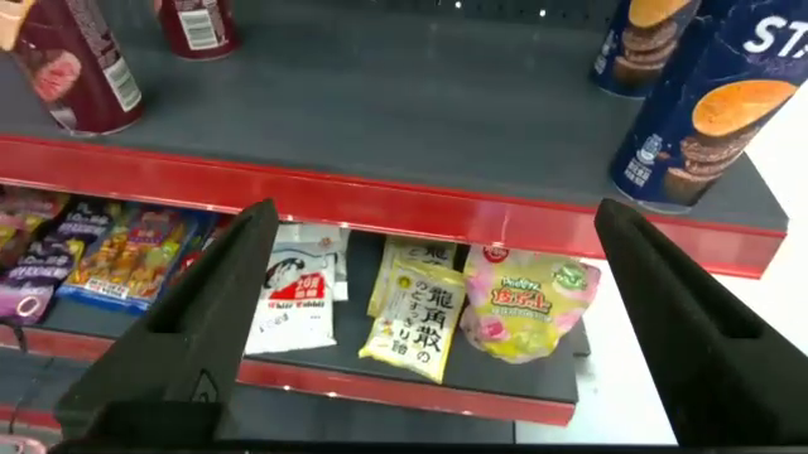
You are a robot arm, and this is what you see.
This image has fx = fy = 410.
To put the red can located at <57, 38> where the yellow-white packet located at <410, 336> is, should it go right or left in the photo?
right

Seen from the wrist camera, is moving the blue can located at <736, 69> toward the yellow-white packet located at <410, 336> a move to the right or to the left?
left

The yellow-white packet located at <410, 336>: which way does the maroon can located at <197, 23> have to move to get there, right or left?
right

